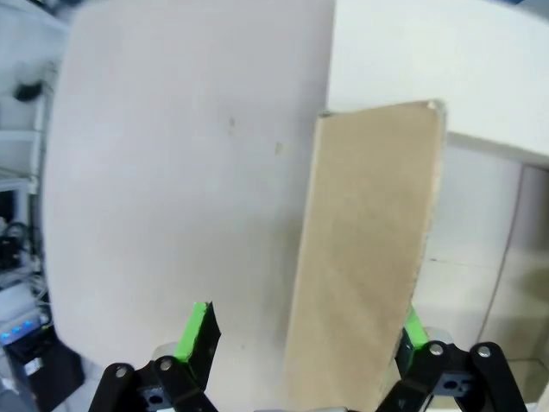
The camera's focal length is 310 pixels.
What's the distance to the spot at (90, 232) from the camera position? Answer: 0.400 m
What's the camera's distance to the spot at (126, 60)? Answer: 0.356 m
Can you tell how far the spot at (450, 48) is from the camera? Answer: 0.199 m
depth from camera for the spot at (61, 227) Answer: 0.413 m
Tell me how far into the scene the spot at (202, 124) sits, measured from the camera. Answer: 0.344 m
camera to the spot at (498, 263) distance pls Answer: 0.292 m
